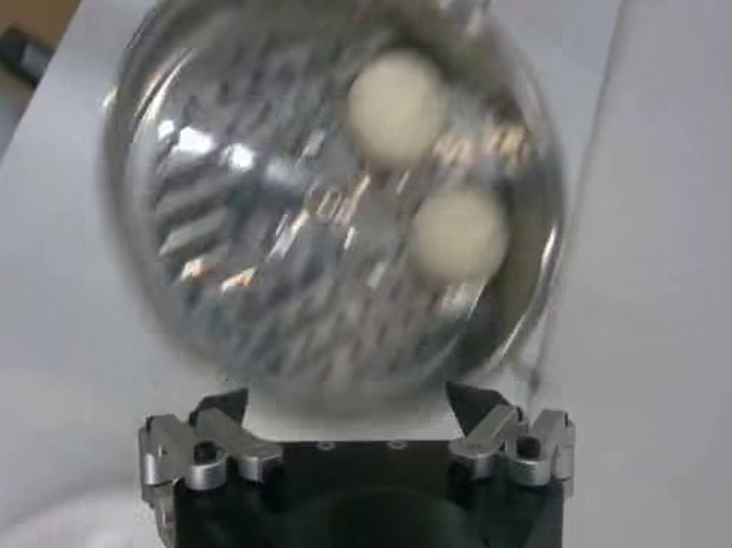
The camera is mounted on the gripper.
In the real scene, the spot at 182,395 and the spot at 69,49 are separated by 34.5 cm, point to point.
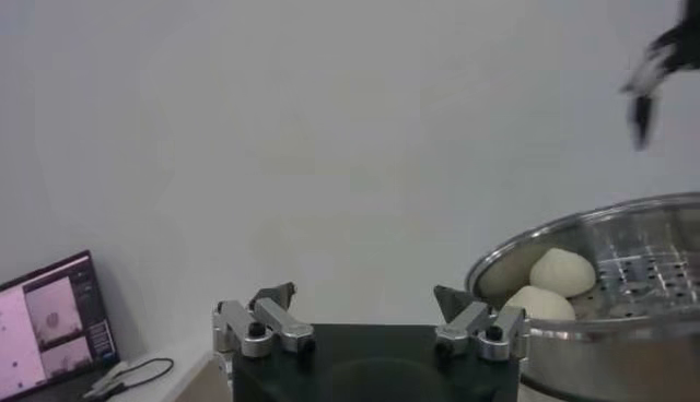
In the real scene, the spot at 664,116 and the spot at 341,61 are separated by 58.3 cm, point to point.
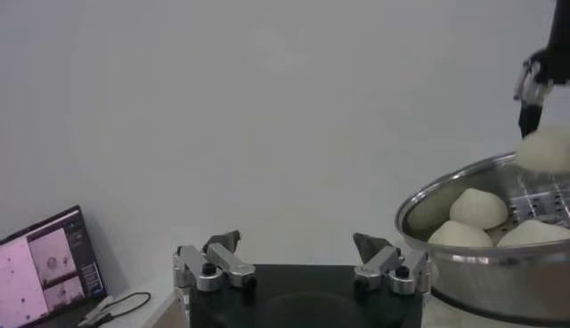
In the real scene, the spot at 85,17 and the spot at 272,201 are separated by 63.1 cm, point to point.
